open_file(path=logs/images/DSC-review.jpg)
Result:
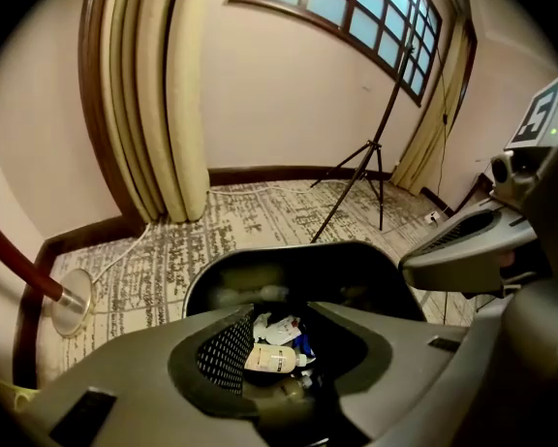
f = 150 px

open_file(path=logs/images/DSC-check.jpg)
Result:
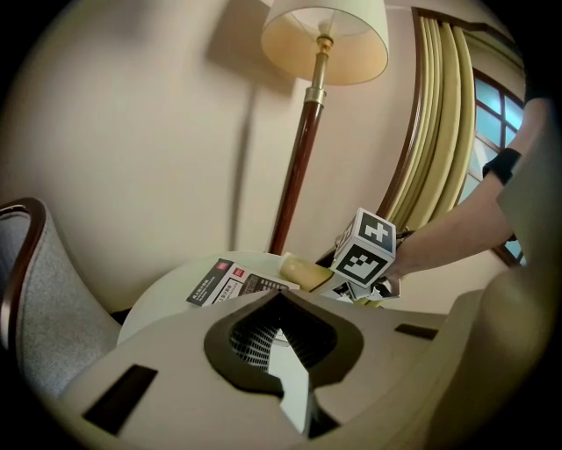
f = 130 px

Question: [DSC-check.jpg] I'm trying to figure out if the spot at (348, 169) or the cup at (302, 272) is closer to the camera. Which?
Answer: The cup at (302, 272).

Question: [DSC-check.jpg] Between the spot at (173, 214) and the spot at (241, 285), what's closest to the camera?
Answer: The spot at (241, 285).

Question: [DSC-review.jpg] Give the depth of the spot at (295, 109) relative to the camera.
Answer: 67.0 cm.

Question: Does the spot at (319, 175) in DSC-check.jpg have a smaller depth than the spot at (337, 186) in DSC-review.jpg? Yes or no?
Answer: Yes.

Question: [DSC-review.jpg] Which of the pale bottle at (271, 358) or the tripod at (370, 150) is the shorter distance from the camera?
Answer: The pale bottle.

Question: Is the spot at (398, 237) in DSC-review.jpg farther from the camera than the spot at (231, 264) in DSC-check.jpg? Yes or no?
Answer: Yes.

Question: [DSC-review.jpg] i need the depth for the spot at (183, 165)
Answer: 41.6 cm.

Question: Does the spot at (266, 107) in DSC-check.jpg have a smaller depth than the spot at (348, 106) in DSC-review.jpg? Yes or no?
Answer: Yes.

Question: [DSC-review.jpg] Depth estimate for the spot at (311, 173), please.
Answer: 100.5 cm.

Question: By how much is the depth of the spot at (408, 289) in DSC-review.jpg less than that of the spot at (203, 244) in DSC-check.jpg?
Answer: 46.3 cm.

